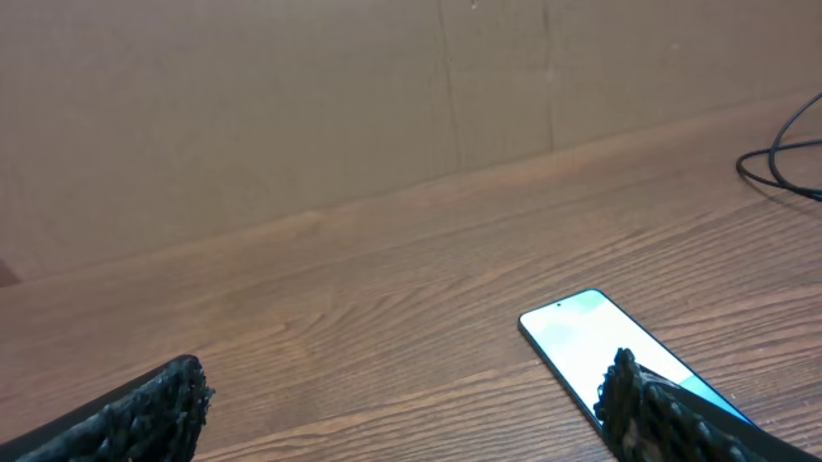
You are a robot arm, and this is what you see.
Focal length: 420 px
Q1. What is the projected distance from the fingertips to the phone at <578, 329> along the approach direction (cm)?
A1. For the fingertips to be even with the phone at <578, 329>, the arm must advance 18.1 cm.

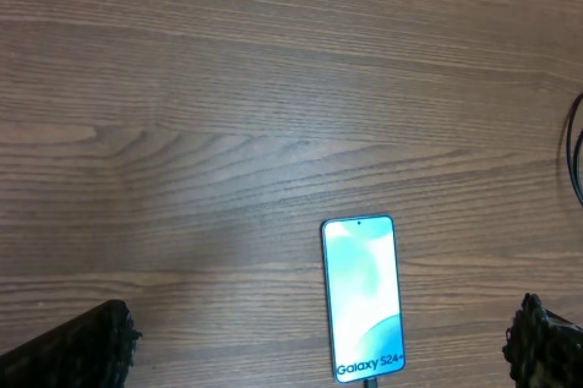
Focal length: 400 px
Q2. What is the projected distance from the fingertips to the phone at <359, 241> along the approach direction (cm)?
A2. For the fingertips to be even with the phone at <359, 241>, the arm must advance 25.9 cm.

